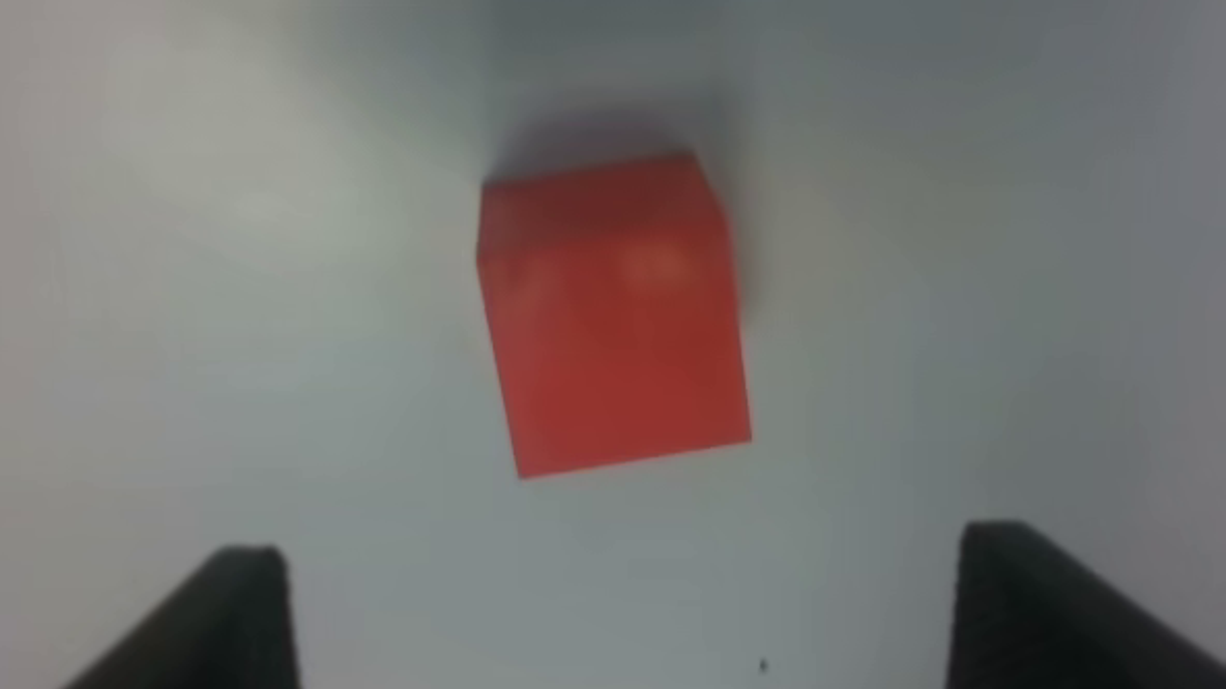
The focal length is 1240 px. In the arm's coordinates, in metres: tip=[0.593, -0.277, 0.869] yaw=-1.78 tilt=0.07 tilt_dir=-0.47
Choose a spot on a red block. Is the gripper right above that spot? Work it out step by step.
Red block: pixel (607, 263)
Spot straight below the gripper: (577, 319)
Offset right in the picture ≈ 0.004 m
Offset up in the picture ≈ 0.009 m
Picture right, in the arm's axes = (cos(yaw), sin(yaw)) = (cos(-1.78), sin(-1.78)) = (-0.208, -0.978)
Picture up, in the arm's axes = (-sin(yaw), cos(yaw)) = (0.978, -0.208)
Move = offset right * picture right + offset up * picture up = 0.004 * (-0.208, -0.978) + 0.009 * (0.978, -0.208) = (0.008, -0.006) m
Target = tip + move = (0.593, -0.277) + (0.008, -0.006) = (0.601, -0.283) m
Length of the move = sqrt(0.008^2 + (-0.006)^2) = 0.010 m
Lined up (within 0.02 m)? 0.010 < 0.02, so yes
